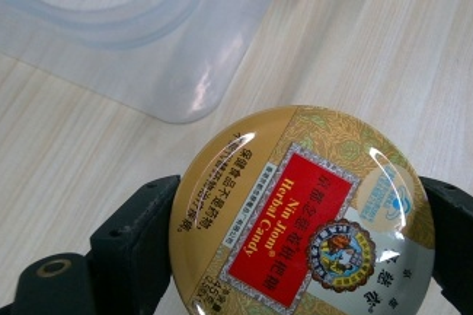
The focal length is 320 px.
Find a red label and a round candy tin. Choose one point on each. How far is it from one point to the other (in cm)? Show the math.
Red label: pixel (307, 197), depth ≈ 7.9 cm
Round candy tin: pixel (303, 234), depth ≈ 7.8 cm
Gap across the image ≈ 0.9 cm
Depth gap = 7.9 − 7.8 = 0.1 cm
Total distance = √(gap across the image² + depth gap²) = √(0.9² + 0.1²) = 0.9 cm
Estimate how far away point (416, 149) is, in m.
0.202
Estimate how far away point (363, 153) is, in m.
0.081
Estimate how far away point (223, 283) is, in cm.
7.6
